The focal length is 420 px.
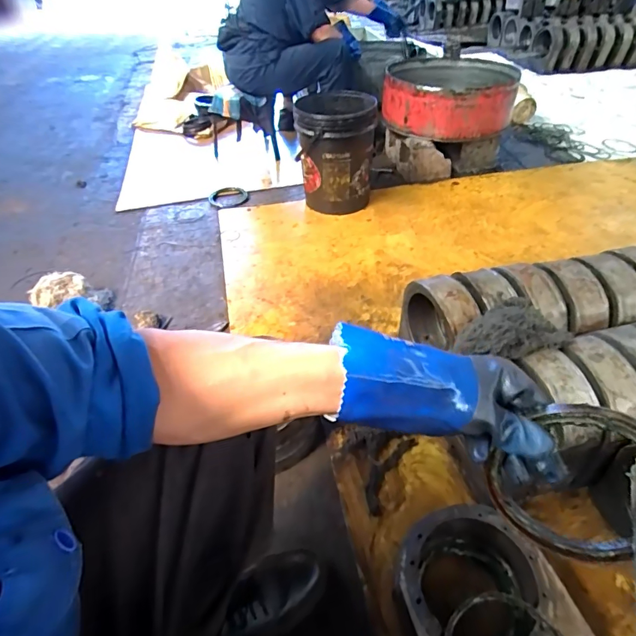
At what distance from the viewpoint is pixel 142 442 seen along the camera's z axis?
36.8 cm

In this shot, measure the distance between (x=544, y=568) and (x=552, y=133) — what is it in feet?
7.963

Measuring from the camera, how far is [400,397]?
33.5 centimetres

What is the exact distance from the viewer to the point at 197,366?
36.0 centimetres

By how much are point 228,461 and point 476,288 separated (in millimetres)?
706

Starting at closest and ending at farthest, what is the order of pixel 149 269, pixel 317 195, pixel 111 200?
pixel 149 269 < pixel 317 195 < pixel 111 200

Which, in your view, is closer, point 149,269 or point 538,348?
point 538,348

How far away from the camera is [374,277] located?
1406mm

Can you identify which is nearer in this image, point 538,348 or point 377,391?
point 377,391

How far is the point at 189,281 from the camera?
142.7 centimetres

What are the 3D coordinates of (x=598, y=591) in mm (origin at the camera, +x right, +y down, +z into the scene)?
(460, 448, 701)

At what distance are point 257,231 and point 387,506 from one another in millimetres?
1134

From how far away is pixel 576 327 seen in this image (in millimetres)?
928

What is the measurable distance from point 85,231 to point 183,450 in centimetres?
171.3

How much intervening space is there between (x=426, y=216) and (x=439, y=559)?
1254mm

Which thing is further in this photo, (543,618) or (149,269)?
(149,269)

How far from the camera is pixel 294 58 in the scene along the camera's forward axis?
1837 millimetres

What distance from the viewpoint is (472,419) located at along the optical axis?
1.128 feet

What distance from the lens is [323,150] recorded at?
4.980 feet

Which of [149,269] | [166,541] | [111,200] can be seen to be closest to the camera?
[166,541]

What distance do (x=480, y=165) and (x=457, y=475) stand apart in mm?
1590

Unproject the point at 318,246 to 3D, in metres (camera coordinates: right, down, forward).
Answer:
(0.001, -0.267, 1.564)

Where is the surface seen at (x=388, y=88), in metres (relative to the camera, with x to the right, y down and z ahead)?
(0.316, -1.029, 1.839)
